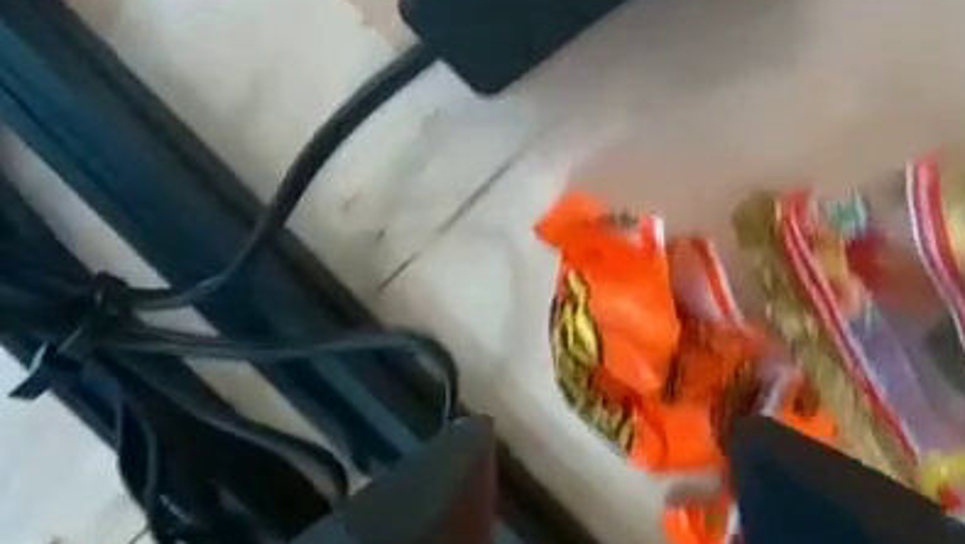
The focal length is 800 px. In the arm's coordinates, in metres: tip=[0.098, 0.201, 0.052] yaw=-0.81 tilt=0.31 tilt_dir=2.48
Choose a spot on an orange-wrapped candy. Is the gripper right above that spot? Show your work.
Orange-wrapped candy: at (628, 339)
Spot straight below the gripper: (678, 337)
Gap right in the image ≈ -0.008 m
Gap up in the image ≈ 0.000 m
Image right, in the arm's axes = (cos(yaw), sin(yaw)) = (cos(-0.81), sin(-0.81)) = (0.689, -0.724)
Image up, in the arm's axes = (-sin(yaw), cos(yaw)) = (0.724, 0.689)
Move = gap right × image right + gap up × image up = -0.008 × (0.689, -0.724) + 0.000 × (0.724, 0.689) = (-0.006, 0.006) m
New position = tip + move = (0.098, 0.201) + (-0.006, 0.006) = (0.092, 0.207) m
Distance to move = √((-0.006)² + 0.006²) = 0.008 m
Lined up (within 0.02 m)? 0.008 < 0.02, so yes
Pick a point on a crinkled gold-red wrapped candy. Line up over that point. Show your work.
Crinkled gold-red wrapped candy: at (951, 309)
Spot straight below the gripper: (678, 337)
Gap right in the image ≈ 0.047 m
Gap up in the image ≈ 0.006 m
Image right, in the arm's axes = (cos(yaw), sin(yaw)) = (cos(-0.81), sin(-0.81)) = (0.689, -0.724)
Image up, in the arm's axes = (-sin(yaw), cos(yaw)) = (0.724, 0.689)
Move = gap right × image right + gap up × image up = 0.047 × (0.689, -0.724) + 0.006 × (0.724, 0.689) = (0.037, -0.030) m
New position = tip + move = (0.098, 0.201) + (0.037, -0.030) = (0.135, 0.171) m
Distance to move = √(0.037² + (-0.030)²) = 0.048 m
Lined up to begin with (within 0.02 m)? 0.048 ≥ 0.02, so no
